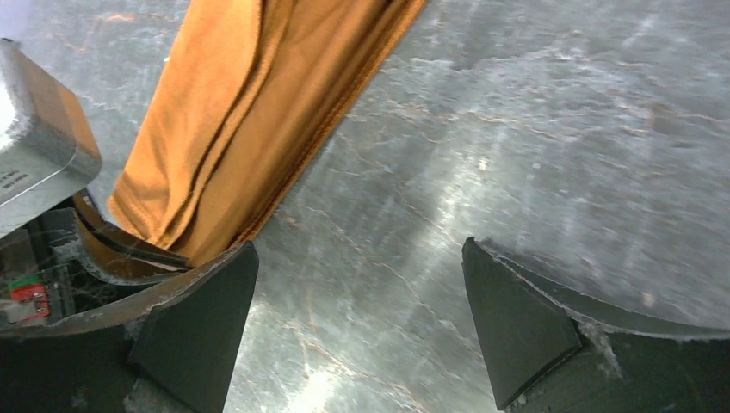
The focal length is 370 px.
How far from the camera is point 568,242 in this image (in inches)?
5.29

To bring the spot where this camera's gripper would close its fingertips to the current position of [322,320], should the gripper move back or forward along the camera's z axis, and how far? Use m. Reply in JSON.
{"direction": "forward", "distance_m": 0.045}

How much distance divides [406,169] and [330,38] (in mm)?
79

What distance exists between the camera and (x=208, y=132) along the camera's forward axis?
0.241m

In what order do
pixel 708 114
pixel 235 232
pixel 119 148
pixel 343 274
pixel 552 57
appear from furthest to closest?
pixel 119 148 > pixel 235 232 > pixel 343 274 > pixel 552 57 > pixel 708 114

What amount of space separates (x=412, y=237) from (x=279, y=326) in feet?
0.323

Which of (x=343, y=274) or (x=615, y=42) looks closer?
(x=615, y=42)

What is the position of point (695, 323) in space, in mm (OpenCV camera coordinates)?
(103, 36, 114)

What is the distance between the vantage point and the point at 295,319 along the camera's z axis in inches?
8.07

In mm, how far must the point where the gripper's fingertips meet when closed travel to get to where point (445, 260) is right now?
39

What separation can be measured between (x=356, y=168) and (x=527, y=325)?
116mm

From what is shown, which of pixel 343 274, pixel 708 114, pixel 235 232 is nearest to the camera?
pixel 708 114

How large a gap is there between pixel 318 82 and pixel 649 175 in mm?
144

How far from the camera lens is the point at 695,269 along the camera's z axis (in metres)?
0.115

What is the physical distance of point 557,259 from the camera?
0.446 feet

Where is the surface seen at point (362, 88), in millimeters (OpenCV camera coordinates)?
(0, -60, 188)

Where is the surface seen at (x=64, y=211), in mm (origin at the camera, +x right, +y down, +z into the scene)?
(-111, 1, 138)

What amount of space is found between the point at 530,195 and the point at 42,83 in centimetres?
16.2

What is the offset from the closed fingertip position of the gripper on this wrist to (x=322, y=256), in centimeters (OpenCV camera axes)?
(-2.0, 0.9, 4.7)

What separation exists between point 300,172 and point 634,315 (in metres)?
0.164

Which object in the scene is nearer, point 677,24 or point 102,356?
point 102,356

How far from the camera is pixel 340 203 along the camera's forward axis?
19.2 centimetres

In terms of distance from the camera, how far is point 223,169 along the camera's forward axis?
0.772 ft

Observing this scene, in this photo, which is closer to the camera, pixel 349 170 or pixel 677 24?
pixel 677 24

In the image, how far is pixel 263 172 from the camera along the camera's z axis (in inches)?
8.15

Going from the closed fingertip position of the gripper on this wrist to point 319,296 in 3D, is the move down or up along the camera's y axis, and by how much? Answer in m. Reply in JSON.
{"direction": "down", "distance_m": 0.030}

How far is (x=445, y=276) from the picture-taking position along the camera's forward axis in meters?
0.159
